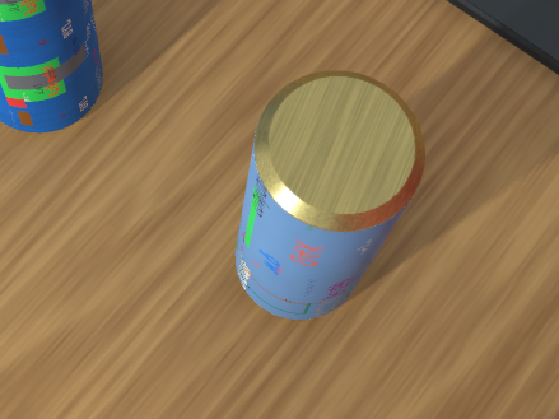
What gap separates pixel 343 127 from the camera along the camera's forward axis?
1.049 feet

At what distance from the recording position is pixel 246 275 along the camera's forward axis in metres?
0.416

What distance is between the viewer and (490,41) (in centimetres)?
48.6

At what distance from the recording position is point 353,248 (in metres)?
0.335

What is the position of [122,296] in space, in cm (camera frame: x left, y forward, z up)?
(6.4, 43.4, -3.5)

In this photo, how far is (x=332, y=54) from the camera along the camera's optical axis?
1.564 feet

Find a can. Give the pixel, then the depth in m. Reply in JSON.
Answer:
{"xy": [324, 190], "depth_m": 0.313}

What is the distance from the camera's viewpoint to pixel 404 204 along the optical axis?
31.8 cm

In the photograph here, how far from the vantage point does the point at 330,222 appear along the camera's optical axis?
0.312 metres

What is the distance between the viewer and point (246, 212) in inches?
14.40
